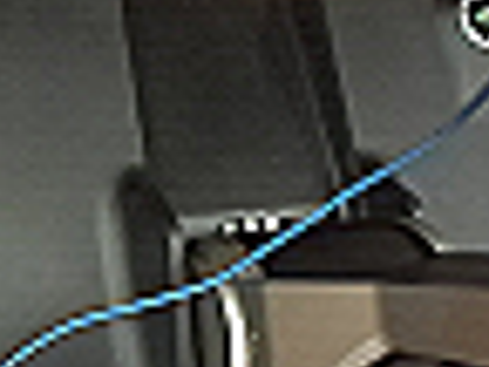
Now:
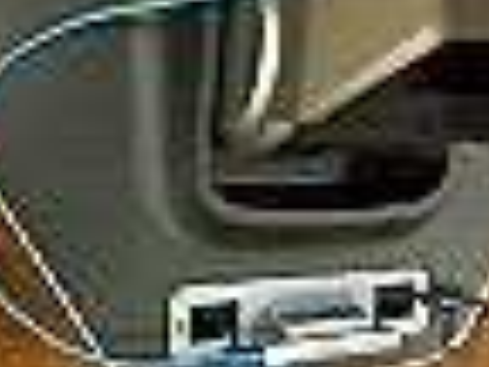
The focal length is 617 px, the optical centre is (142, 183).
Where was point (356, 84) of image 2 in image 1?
out of view
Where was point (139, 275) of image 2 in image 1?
out of view
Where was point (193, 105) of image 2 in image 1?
out of view
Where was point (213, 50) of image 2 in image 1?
[188, 345]
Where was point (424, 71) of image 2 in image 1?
out of view
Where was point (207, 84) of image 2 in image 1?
out of view
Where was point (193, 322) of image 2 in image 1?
out of view
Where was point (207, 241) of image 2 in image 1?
out of view
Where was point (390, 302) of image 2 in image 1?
out of view
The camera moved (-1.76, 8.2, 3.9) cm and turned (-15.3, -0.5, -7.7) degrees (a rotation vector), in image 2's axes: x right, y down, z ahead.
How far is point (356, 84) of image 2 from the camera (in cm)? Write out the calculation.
Match in image 1: out of view, so can't triangulate
Depth by eye: about 30.2 cm
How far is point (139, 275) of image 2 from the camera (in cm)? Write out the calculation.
Match in image 1: out of view, so can't triangulate
Depth by eye: about 43.8 cm
